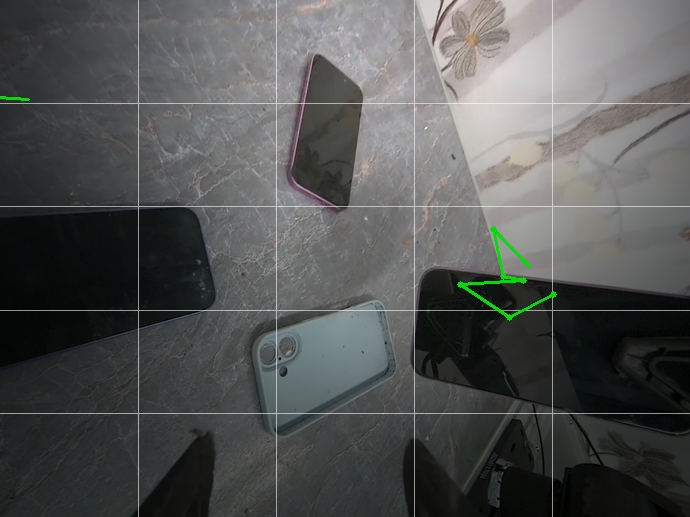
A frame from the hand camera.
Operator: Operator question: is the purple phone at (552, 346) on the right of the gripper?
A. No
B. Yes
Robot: B.
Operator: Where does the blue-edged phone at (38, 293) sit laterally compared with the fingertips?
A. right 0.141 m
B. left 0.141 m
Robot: B.
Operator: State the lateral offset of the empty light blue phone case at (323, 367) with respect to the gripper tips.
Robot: right 0.015 m
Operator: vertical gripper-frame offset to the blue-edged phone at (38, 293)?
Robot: up 0.006 m
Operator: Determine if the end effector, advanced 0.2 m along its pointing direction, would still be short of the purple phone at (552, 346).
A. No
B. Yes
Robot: A.
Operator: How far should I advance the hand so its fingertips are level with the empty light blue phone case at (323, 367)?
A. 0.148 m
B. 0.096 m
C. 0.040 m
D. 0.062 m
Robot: A.
